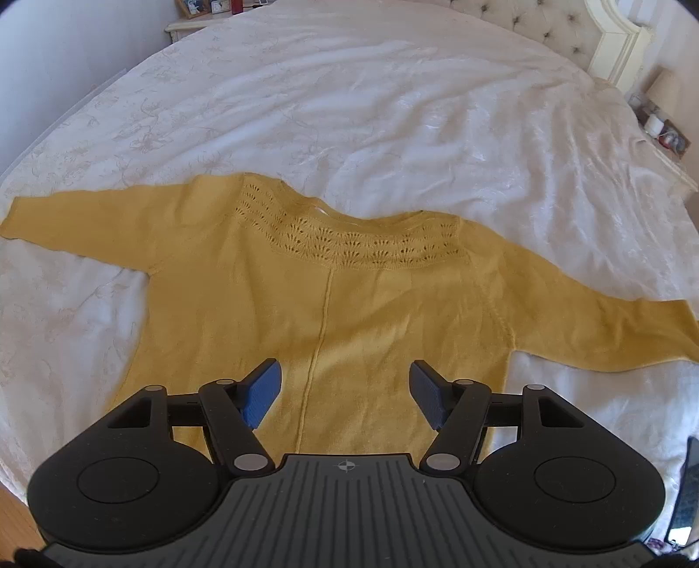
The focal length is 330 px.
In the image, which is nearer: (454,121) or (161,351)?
(161,351)

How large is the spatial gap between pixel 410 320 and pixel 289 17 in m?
1.069

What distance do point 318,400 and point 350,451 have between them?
0.183ft

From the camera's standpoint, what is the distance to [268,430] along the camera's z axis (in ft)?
0.892

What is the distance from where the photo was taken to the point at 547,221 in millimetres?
427

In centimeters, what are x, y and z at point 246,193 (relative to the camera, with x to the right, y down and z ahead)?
(-13.0, -13.0, 39.6)

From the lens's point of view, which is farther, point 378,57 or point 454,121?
point 378,57

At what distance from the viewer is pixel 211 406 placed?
8.2 cm

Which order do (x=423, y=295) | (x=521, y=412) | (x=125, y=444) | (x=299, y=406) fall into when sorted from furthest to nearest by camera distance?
(x=423, y=295)
(x=299, y=406)
(x=521, y=412)
(x=125, y=444)

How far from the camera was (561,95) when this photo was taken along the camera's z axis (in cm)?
70.4

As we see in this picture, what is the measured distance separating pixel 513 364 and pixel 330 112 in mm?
487

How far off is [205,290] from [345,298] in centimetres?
15.4

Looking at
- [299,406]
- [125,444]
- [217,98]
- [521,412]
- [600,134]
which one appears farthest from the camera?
[600,134]

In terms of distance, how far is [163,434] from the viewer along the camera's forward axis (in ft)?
0.213

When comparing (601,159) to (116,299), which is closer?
(116,299)

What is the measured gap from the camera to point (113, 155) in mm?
421

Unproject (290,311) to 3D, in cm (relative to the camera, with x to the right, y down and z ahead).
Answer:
(-5.6, 1.8, 32.4)

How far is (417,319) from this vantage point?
331mm

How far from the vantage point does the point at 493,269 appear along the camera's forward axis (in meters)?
0.368

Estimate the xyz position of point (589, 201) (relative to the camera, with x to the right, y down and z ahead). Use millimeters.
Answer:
(457, -172, 465)

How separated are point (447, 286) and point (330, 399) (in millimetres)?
176

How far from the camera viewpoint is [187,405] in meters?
0.086

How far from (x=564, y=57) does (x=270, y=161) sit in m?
1.337
